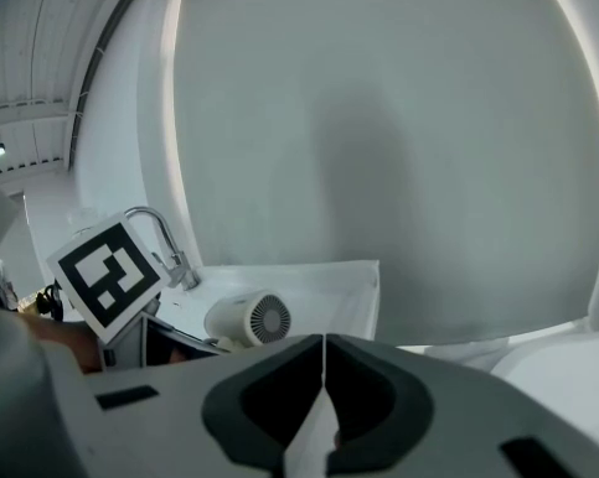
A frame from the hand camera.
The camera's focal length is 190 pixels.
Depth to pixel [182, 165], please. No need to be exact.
67 cm, roughly.

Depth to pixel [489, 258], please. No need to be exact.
32 cm, roughly.

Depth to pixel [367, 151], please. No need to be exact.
39 cm, roughly.

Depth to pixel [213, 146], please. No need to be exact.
58 cm, roughly.

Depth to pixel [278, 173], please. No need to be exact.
50 cm, roughly.

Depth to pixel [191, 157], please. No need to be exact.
64 cm, roughly.

